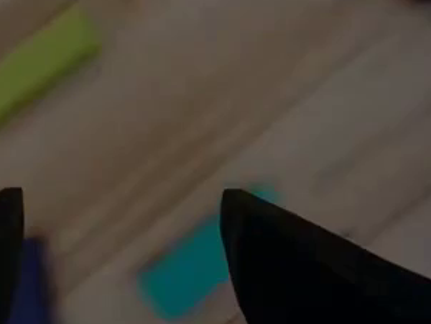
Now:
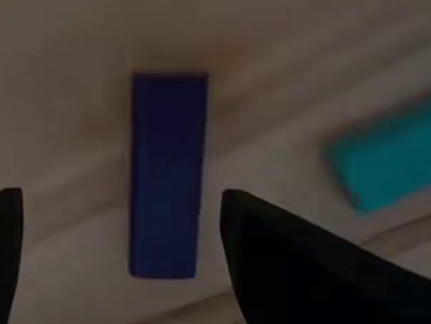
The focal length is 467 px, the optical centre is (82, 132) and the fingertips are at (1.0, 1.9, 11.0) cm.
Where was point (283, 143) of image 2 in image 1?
[108, 278]
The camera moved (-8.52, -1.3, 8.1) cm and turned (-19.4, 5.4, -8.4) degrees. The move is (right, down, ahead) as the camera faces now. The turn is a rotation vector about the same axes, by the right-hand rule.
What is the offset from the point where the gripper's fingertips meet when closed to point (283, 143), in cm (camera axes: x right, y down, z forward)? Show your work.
Match in image 1: (108, 278)
Lens distortion: small
Corrected for the turn = (108, 278) rotated by (19.4, -5.4, 8.4) degrees = (54, 115)
Shift in x = 54 − 283 = -229 px
Pixels from centre = 54 − 82 = -28 px
Depth = (focal length × move right − pixels from centre × move ahead) / shift = (467 × (-8.52) − (-28) × 8.1) / (-229) = (-3978.84 − (-226.8)) / (-229) = -3752.04 / (-229) = 16.4 cm
Right of the camera = (x − centre x) × depth / focal length = (283 − 82) × 16.4 / 467 = 7.1 cm
Down from the camera = (y − centre y) × depth / focal length = (143 − 132) × 16.4 / 467 = 0.4 cm
Offset = (right, down, depth) − fingertips = (7.1, 0.4, 16.4) − (1.0, 1.9, 11.0) = (6.1, -1.5, 5.4) cm
If I closed now, would that point be between the fingertips? no
